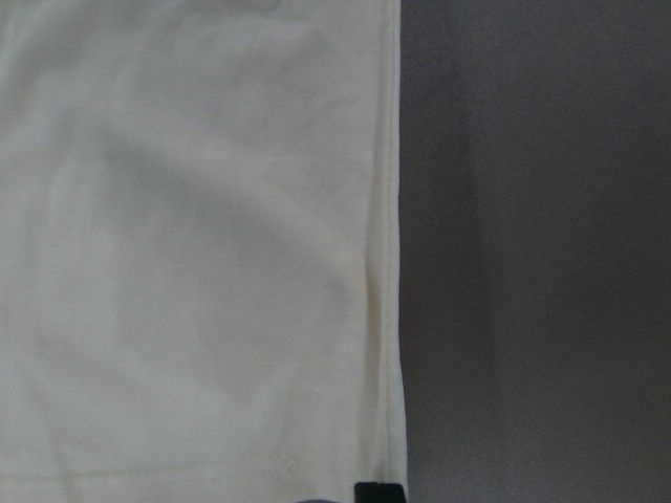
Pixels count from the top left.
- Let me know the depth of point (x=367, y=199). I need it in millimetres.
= 177
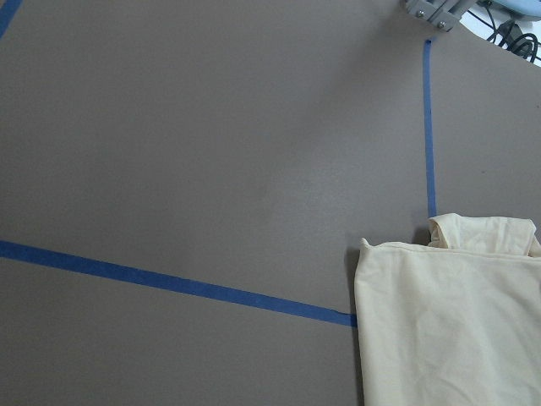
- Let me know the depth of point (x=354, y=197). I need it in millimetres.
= 352
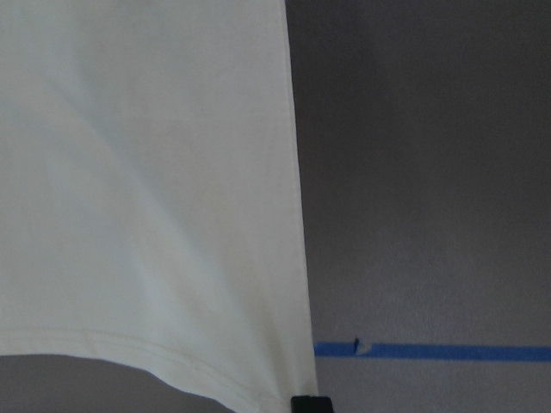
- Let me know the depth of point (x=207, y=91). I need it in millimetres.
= 199
